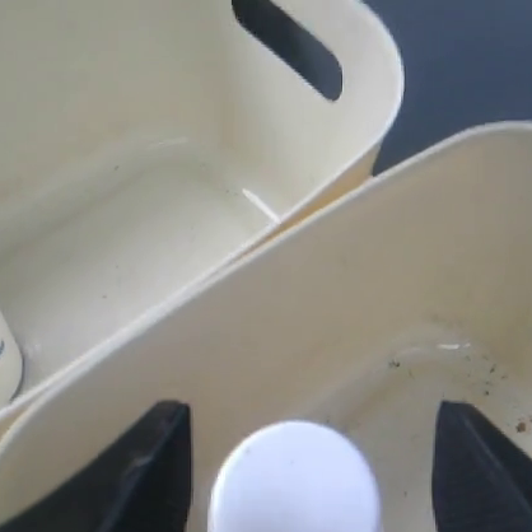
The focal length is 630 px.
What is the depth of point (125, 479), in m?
0.09
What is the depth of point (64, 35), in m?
0.30
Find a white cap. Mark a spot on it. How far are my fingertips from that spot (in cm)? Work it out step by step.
Where the fingertips would meet: pixel (317, 445), depth ≈ 12.0 cm
White cap: pixel (293, 509), depth ≈ 14.4 cm
Ahead = object depth - fingertip depth = 14.4 - 12.0 = 2.4 cm
Right of the fingertips ≈ -0.6 cm
Down from the fingertips ≈ 2.1 cm
Total distance = √(ahead² + right² + down²) = √(2.4² + (-0.6)² + 2.1²) = 3.2 cm
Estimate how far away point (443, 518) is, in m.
0.11
